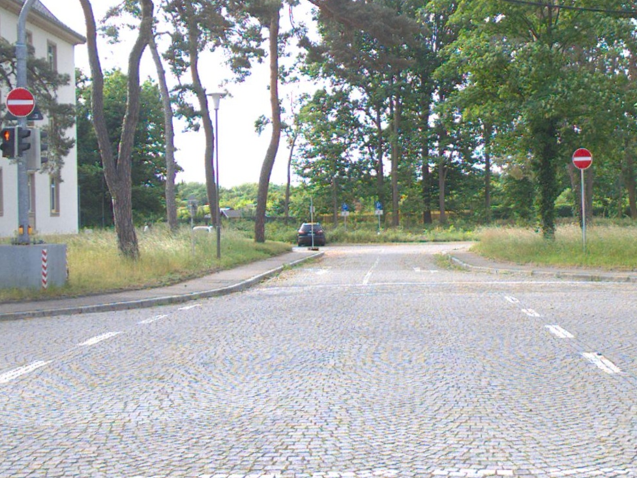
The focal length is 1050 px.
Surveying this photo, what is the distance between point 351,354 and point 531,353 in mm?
2026

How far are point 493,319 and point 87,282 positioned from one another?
12291 mm

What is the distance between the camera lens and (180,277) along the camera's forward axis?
90.4ft

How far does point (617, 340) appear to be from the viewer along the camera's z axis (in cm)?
1257

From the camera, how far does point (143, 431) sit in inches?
314

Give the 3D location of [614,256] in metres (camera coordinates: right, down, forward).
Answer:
(8.30, 0.48, 29.06)

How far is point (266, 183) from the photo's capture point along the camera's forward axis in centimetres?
5252

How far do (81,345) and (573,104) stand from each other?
2711 cm

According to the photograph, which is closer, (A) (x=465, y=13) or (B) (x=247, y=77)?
(A) (x=465, y=13)

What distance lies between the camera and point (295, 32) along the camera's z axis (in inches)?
2075

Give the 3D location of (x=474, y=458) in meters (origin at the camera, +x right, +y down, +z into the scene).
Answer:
(1.00, 1.34, 6.74)

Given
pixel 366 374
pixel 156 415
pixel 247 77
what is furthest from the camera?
pixel 247 77

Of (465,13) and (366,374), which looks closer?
(366,374)

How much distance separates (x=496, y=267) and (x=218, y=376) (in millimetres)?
22267

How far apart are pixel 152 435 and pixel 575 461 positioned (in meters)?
3.07

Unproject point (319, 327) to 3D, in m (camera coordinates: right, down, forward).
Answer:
(0.02, 1.19, 15.08)

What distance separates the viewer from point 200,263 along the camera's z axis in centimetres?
3232

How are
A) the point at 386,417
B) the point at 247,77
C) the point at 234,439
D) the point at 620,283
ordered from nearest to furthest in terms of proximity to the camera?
the point at 234,439, the point at 386,417, the point at 620,283, the point at 247,77

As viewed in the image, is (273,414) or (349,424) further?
(273,414)

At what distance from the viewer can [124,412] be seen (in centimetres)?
874

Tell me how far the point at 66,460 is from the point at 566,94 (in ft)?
89.3

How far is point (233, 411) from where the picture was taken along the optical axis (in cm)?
859

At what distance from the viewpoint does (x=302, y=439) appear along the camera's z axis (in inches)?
291
